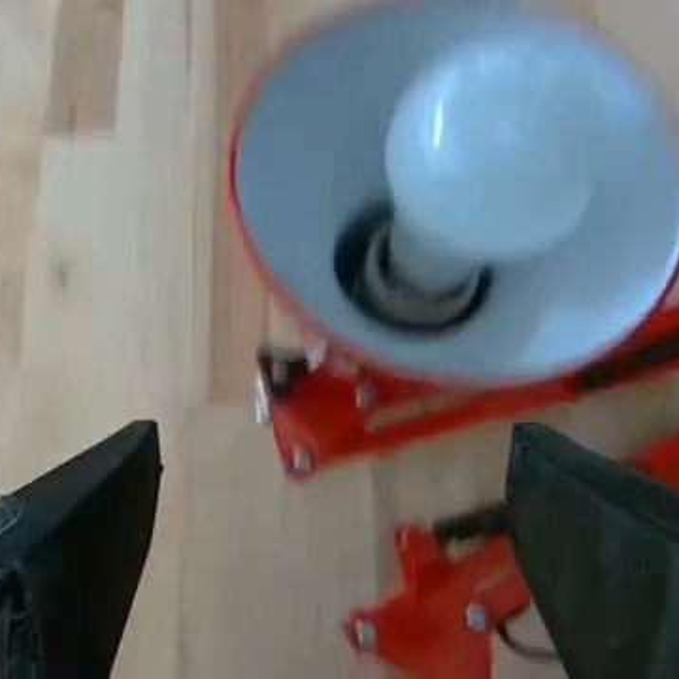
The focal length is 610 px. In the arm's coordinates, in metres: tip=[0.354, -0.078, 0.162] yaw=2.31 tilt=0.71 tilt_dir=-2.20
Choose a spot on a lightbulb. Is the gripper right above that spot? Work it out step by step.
Lightbulb: pixel (483, 146)
Where the gripper would land: (370, 518)
Error right in the picture: about 0.037 m
Error up in the picture: about 0.075 m
Picture right, in the arm's axes = (cos(yaw), sin(yaw)) = (cos(2.31), sin(2.31)) = (-0.674, 0.739)
Picture up, in the arm's axes = (-sin(yaw), cos(yaw)) = (-0.739, -0.674)
Move = error right * picture right + error up * picture up = 0.037 * (-0.674, 0.739) + 0.075 * (-0.739, -0.674) = (-0.080, -0.023) m
Goal = tip + move = (0.354, -0.078) + (-0.080, -0.023) = (0.274, -0.101) m
Distance to move = sqrt((-0.080)^2 + (-0.023)^2) = 0.083 m
Lined up (within 0.02 m)? 0.083 >= 0.02, so no
